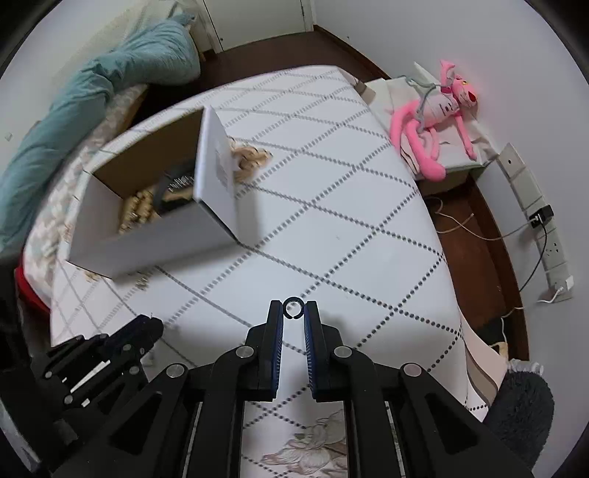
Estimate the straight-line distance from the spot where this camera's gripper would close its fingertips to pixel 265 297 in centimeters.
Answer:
5.3

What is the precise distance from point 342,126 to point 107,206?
0.306m

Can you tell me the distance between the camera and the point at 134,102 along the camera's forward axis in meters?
0.546

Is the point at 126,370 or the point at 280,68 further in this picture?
the point at 280,68

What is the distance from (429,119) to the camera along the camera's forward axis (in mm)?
491

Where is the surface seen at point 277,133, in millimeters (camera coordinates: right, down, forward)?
(-17, -135, 238)

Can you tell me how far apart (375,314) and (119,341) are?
19.4cm

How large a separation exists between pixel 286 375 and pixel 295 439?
5.8cm

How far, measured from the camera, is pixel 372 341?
6.00 inches

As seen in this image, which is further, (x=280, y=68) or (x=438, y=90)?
(x=280, y=68)

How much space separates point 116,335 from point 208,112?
20.2cm

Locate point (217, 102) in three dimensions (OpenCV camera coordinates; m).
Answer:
(-0.119, -0.234, 0.289)

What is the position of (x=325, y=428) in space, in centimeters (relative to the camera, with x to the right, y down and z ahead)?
(2.5, 13.7, 13.3)

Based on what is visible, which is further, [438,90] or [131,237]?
[438,90]

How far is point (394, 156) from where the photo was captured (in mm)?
203

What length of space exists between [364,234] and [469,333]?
0.552 feet

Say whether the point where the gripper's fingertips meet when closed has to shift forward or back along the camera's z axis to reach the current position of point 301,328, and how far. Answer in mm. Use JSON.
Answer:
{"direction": "forward", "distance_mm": 35}

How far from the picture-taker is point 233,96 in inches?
11.27

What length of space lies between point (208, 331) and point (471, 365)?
26.1 centimetres

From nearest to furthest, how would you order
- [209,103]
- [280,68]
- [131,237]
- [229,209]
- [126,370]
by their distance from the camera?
[126,370] < [131,237] < [229,209] < [209,103] < [280,68]

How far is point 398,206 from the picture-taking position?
0.184 metres

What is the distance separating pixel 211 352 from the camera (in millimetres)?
166

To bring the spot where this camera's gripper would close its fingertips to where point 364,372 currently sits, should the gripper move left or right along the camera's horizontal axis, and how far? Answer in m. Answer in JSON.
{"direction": "right", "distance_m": 0.022}

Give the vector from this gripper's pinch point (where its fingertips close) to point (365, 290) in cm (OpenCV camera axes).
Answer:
(5.5, -0.5, 3.7)

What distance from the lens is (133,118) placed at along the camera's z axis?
0.608 meters

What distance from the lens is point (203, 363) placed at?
0.537 ft

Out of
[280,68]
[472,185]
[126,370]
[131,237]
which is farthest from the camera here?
[280,68]
